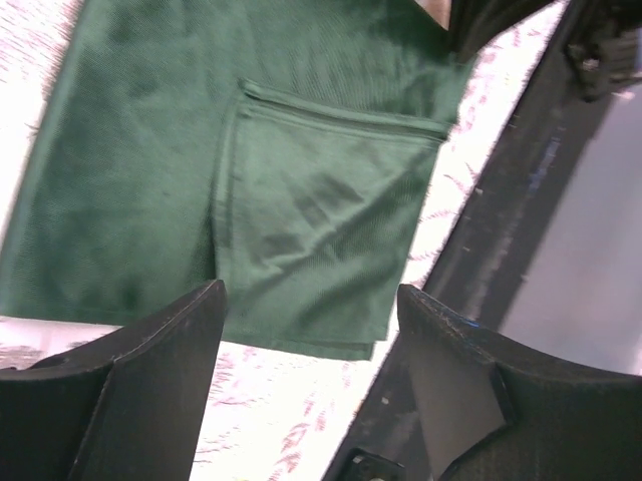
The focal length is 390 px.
Q: Give the depth of the spot at pixel x=274, y=99 relative to the camera.
A: about 223 mm
Q: Which of these two is further from the camera: the spot at pixel x=185, y=333, the spot at pixel x=279, y=458?
A: the spot at pixel x=279, y=458
Q: What's the depth of the spot at pixel x=293, y=80 in this frame?
A: about 227 mm
Q: What depth would a depth sensor at the camera report for the spot at pixel x=558, y=347?
A: about 458 mm
